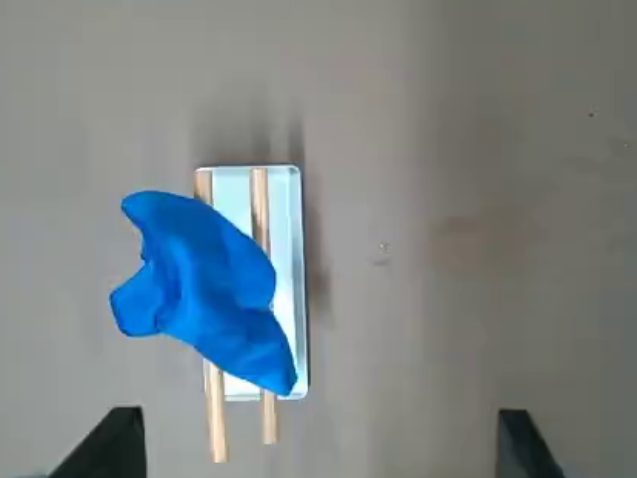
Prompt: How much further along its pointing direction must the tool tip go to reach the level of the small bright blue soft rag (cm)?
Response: It's 27.0 centimeters.

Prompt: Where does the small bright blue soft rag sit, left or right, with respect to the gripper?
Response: Left for the small bright blue soft rag.

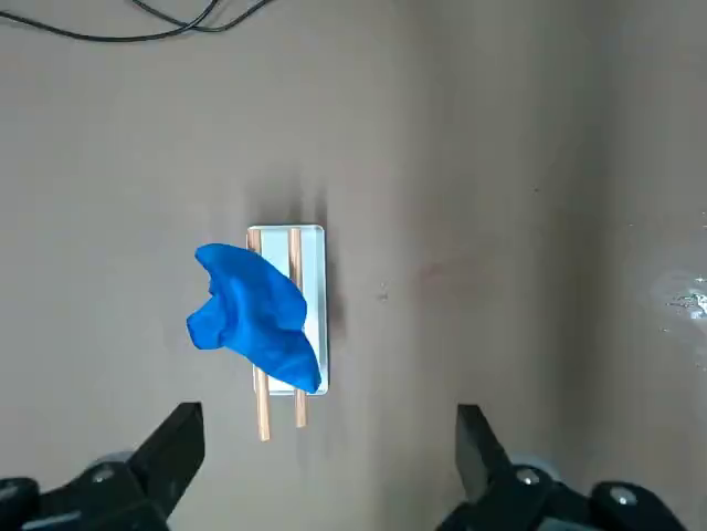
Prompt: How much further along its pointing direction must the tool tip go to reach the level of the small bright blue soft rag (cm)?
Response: It's 26.7 centimeters.

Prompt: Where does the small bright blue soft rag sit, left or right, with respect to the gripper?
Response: Left for the small bright blue soft rag.

